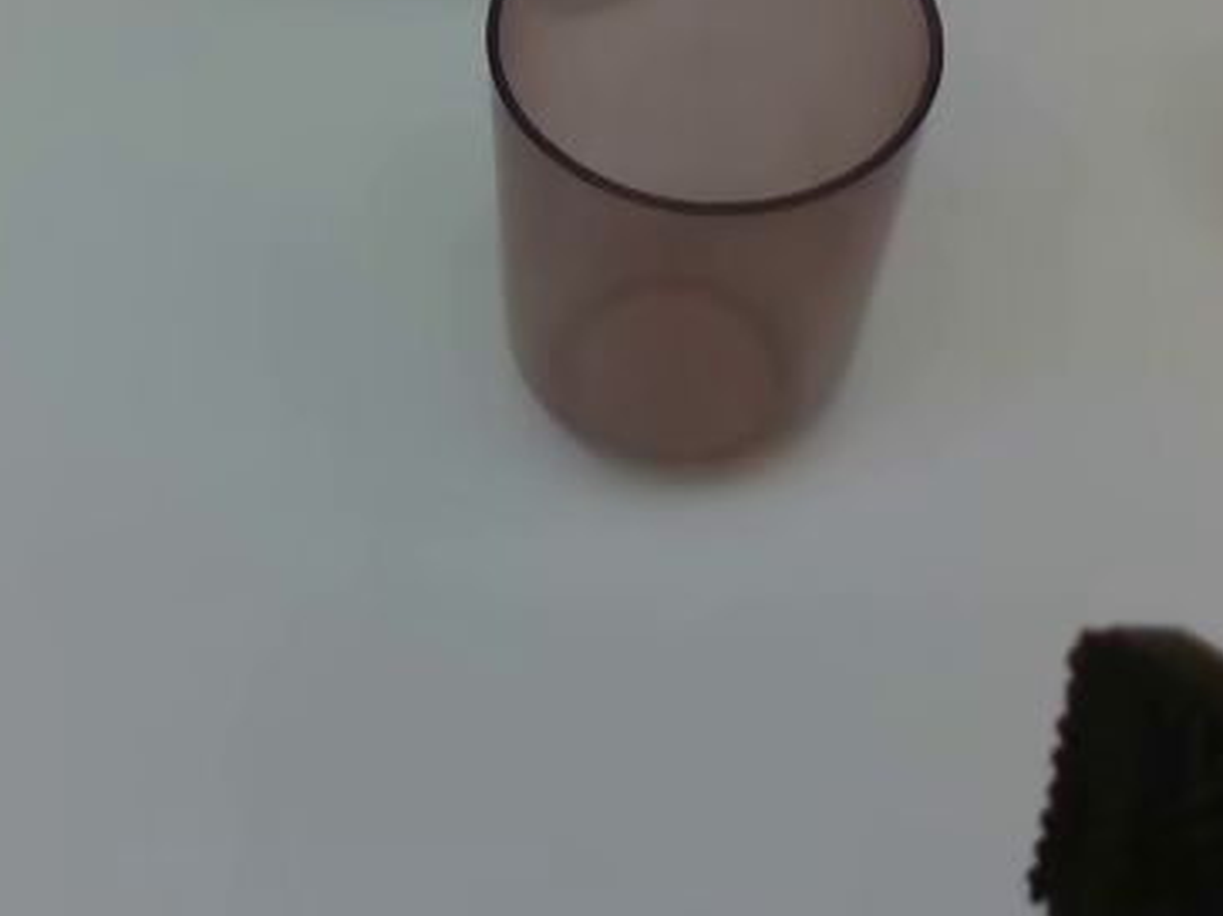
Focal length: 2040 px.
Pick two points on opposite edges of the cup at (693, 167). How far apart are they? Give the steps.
Actual size ≈ 6.5 cm
Endpoints: (493, 104), (891, 230)
Size in pixels = √((891 − 493)² + (230 − 104)²) = 417 px
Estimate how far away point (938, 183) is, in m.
0.426
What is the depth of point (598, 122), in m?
0.361
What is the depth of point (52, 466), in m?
0.397
